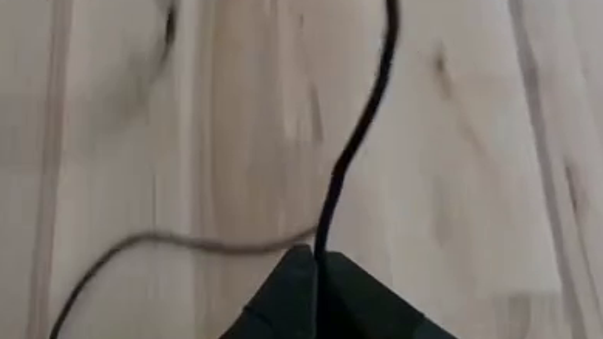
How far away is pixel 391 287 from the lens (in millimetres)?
210

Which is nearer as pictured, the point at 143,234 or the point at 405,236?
the point at 143,234

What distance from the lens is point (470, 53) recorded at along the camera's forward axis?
0.26 m

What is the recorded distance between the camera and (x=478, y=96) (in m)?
0.26

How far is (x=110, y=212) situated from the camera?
0.18 meters

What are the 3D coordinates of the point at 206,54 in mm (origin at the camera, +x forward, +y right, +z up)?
(212, -41, 48)

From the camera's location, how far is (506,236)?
23.7 centimetres

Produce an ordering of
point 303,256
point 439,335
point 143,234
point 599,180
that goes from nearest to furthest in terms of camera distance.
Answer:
point 439,335
point 303,256
point 143,234
point 599,180

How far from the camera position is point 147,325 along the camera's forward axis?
6.80 inches

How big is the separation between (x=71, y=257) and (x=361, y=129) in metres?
0.13

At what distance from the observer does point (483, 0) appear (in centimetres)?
27.8

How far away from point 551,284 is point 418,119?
9.8 centimetres

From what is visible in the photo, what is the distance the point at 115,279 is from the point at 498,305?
163 millimetres

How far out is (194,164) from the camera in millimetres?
196

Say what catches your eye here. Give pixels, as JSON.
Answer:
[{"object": "thin black cord", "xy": [354, 135]}]

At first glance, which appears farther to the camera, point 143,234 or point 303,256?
point 143,234

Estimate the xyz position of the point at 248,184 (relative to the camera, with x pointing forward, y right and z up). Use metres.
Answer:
(0.201, -0.022, -0.006)

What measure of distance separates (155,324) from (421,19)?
0.19 metres
